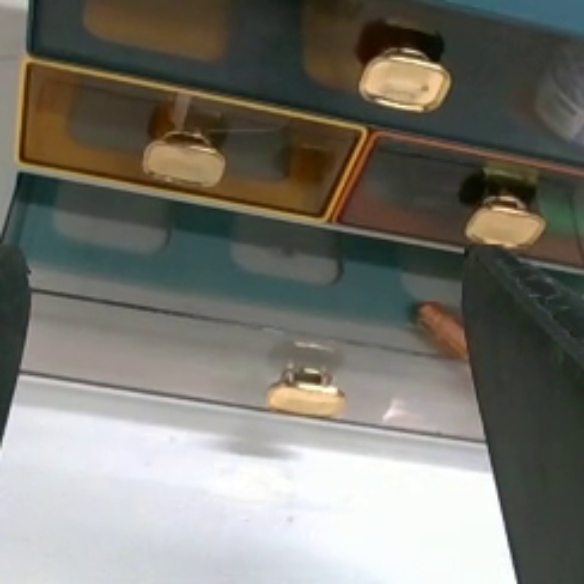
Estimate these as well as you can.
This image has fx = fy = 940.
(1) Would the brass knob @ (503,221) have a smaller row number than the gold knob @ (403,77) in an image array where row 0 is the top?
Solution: no
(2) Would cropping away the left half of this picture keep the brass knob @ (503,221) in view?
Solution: yes
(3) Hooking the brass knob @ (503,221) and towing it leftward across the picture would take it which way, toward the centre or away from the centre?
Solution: toward the centre
